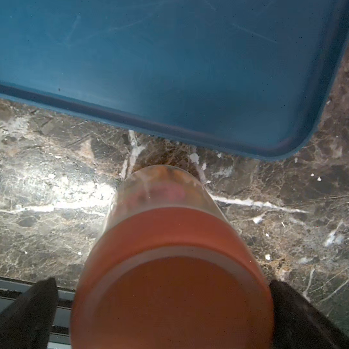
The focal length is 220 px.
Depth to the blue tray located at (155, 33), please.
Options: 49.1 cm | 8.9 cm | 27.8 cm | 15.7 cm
15.7 cm
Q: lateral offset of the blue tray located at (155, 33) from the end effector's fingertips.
0.5 cm left
